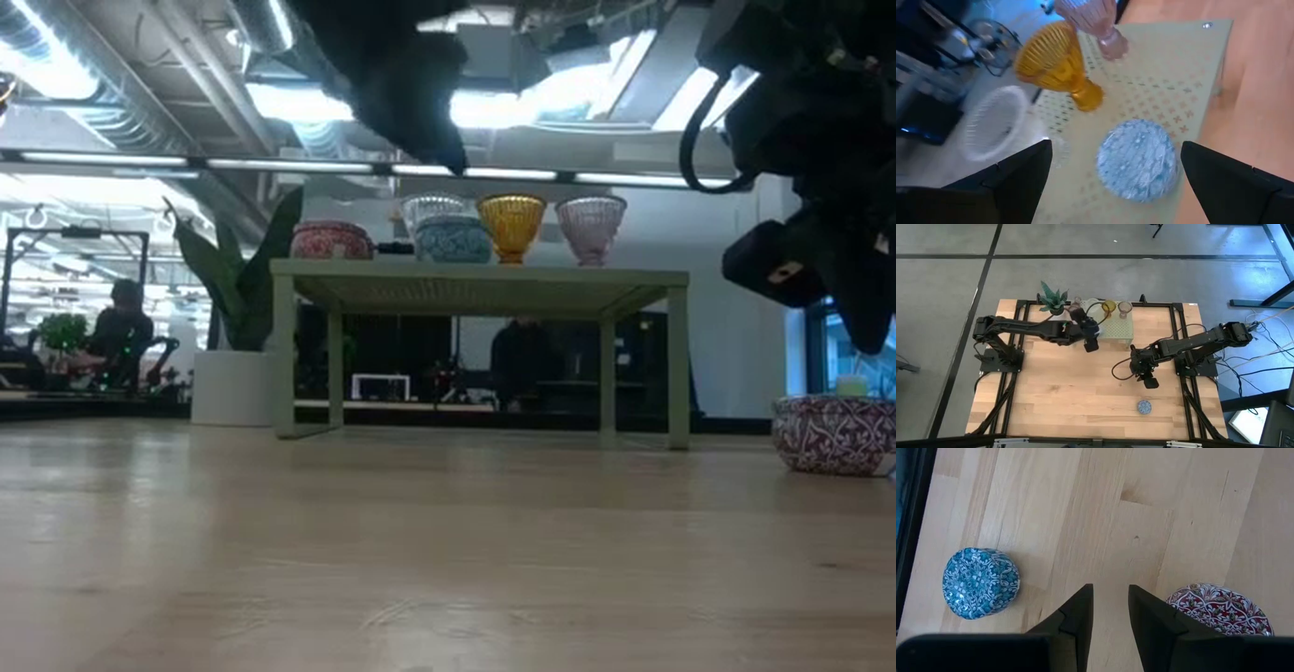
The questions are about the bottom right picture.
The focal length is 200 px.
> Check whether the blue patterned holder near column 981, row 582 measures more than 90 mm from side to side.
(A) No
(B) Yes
A
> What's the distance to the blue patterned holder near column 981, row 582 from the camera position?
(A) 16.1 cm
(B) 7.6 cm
A
